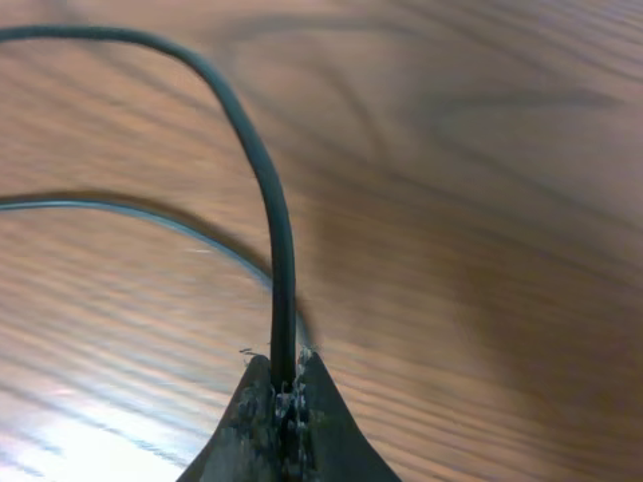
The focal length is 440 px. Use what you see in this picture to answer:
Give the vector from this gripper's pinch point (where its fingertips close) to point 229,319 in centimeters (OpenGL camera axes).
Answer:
(-3.2, -0.1, -10.2)

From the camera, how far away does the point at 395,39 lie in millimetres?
226

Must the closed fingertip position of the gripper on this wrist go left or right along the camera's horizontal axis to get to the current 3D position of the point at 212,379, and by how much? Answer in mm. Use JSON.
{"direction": "left", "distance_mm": 39}

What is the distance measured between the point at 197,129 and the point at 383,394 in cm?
15.2

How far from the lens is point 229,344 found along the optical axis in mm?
195

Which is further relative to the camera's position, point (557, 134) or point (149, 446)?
point (557, 134)

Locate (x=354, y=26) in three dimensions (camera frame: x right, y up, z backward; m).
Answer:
(0.016, 0.110, -0.223)

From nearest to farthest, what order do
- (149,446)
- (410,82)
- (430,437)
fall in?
1. (149,446)
2. (430,437)
3. (410,82)

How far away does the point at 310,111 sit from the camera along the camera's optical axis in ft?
0.703

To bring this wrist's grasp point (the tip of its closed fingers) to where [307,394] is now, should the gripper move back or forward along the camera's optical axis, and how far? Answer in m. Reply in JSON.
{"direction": "back", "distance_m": 0.020}

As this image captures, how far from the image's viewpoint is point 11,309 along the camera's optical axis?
18.1cm

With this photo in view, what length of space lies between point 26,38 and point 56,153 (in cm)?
6.1

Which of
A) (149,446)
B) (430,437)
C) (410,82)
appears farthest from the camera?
(410,82)

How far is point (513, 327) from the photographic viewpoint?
21.6cm

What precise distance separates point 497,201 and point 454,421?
107 millimetres

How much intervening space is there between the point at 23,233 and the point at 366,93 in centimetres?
17.7

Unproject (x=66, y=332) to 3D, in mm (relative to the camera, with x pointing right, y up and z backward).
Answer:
(-114, -41, -184)

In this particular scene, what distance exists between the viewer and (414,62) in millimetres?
226

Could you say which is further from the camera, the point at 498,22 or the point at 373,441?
the point at 498,22

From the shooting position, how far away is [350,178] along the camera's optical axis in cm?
21.3

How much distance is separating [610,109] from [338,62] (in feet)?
0.472

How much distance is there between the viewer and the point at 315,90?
21.6cm

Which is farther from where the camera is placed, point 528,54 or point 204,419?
point 528,54

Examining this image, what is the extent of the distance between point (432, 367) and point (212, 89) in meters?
0.169

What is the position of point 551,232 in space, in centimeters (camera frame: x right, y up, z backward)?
(11.2, 0.4, -22.6)

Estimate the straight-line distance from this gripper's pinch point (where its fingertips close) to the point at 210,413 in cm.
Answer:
11.2

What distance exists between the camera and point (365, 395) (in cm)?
20.2
